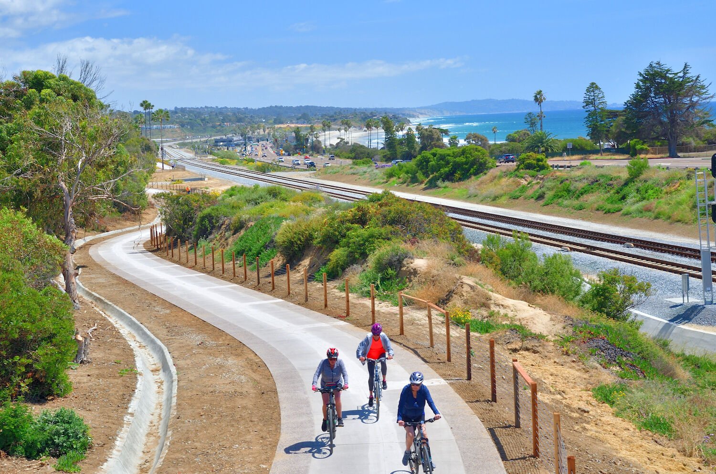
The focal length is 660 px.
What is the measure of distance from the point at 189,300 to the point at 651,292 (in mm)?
15270

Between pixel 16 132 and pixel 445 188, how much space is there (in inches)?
1606

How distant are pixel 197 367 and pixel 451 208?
113ft

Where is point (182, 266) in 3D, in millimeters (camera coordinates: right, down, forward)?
(-8857, 1470, 33281)

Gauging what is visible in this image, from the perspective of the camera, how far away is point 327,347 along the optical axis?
1491 centimetres

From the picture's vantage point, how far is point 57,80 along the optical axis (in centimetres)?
3186

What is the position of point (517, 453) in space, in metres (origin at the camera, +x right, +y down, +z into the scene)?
(2.15, 2.93, 8.91)

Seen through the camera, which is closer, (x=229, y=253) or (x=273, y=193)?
(x=229, y=253)

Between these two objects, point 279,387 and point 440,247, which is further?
point 440,247

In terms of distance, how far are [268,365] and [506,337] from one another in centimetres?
546

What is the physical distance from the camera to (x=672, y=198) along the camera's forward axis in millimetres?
36375

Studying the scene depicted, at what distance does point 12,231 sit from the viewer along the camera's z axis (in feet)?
47.2

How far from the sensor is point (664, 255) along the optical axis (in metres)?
26.9

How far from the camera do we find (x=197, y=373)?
13461 millimetres

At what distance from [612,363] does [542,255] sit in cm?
1348

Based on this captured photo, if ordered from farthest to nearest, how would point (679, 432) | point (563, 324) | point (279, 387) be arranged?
point (563, 324), point (279, 387), point (679, 432)

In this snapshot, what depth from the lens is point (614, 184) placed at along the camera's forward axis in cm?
4309

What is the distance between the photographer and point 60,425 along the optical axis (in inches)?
367

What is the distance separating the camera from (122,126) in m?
20.4

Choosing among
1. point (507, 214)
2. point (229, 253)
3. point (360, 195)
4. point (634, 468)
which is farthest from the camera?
point (360, 195)

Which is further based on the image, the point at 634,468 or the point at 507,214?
the point at 507,214

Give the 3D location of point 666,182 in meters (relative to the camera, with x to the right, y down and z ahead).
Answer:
(18.32, -3.24, 39.19)

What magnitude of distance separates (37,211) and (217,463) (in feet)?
64.1
